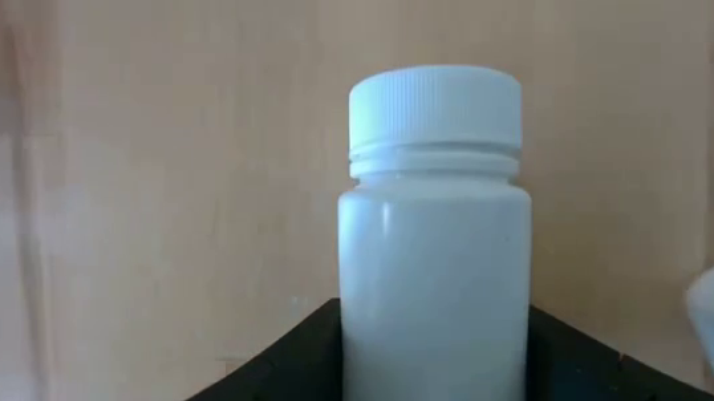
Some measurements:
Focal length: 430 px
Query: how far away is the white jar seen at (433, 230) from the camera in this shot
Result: About 7.7 centimetres
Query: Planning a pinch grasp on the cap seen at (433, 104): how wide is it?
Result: About 1.4 centimetres
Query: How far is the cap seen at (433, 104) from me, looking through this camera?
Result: About 7.7 centimetres
